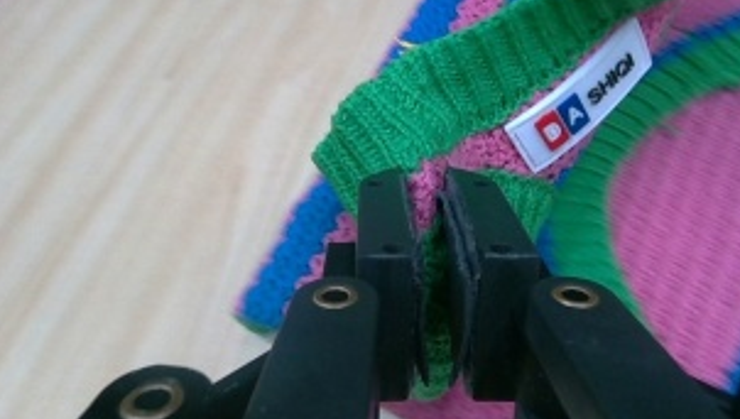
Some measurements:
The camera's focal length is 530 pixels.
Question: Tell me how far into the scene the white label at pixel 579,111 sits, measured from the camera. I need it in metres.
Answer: 0.130 m.

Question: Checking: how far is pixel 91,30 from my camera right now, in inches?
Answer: 11.3 in.

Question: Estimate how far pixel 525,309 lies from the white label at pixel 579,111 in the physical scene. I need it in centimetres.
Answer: 7.1 cm.

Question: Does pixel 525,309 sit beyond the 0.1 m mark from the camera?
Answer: No.

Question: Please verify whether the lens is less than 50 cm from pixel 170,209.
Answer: Yes.

